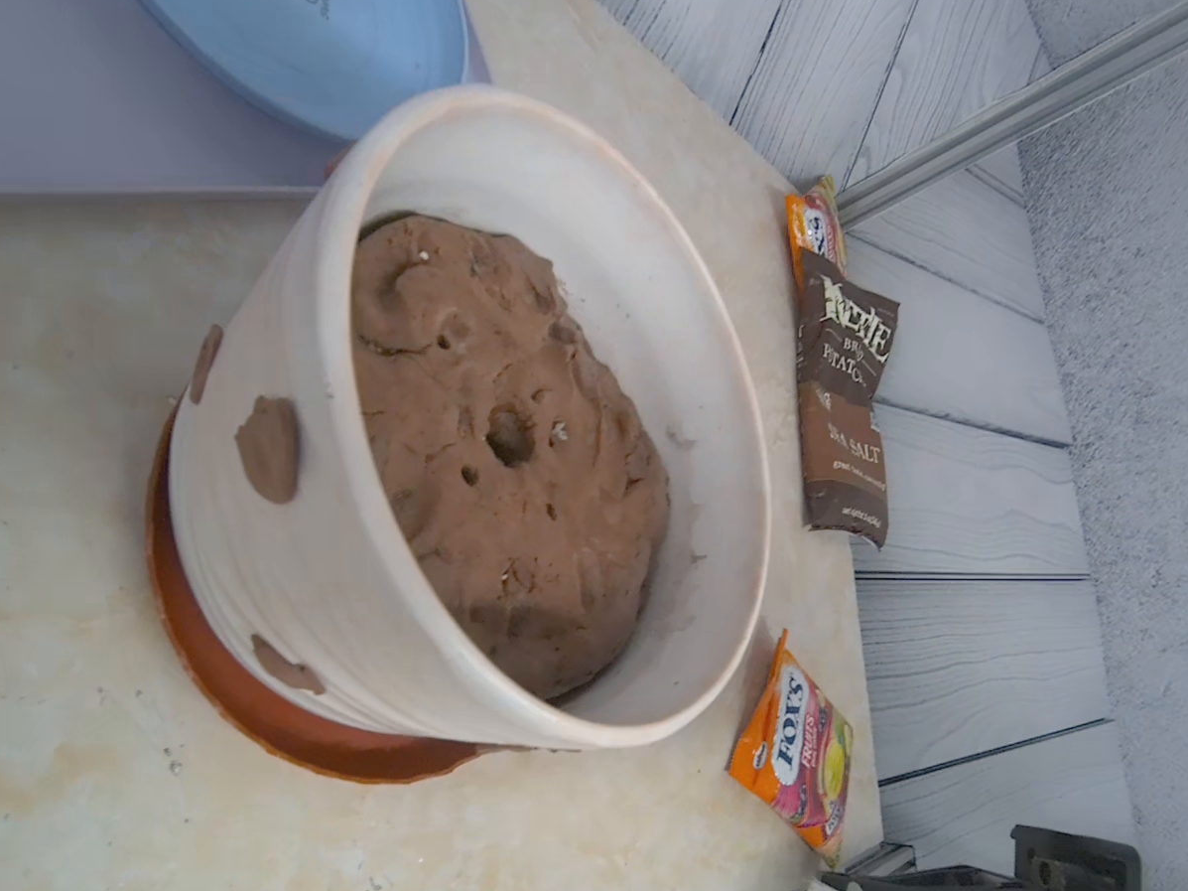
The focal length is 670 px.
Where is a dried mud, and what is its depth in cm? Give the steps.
Location: (269, 445)
Edges: (267, 396), (267, 501)
Size in pixels = 501 − 396 = 105 px
Physical size ≈ 2.6 cm
Distance = focal length × physical size ÷ size in pixels = 670 × 2.6 ÷ 105 = 16.6 cm
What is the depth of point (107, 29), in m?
0.280
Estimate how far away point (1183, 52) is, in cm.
57.8
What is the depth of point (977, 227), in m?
0.829
